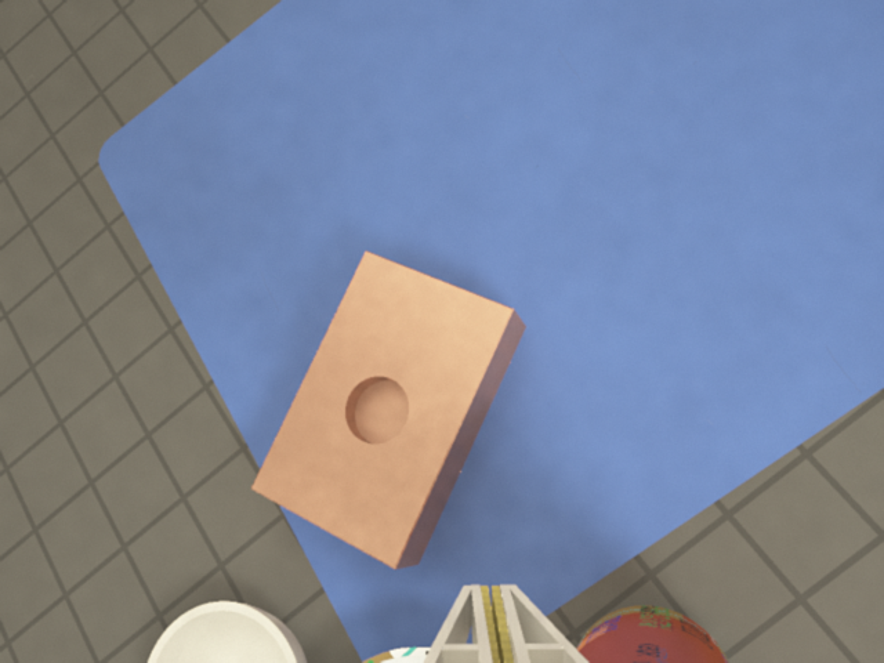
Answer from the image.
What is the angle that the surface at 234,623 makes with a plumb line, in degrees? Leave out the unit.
90
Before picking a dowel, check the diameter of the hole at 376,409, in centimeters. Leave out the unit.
2.4
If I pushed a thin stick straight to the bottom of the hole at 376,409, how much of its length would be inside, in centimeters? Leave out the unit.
0.9
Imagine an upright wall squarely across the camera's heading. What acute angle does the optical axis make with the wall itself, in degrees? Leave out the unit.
21
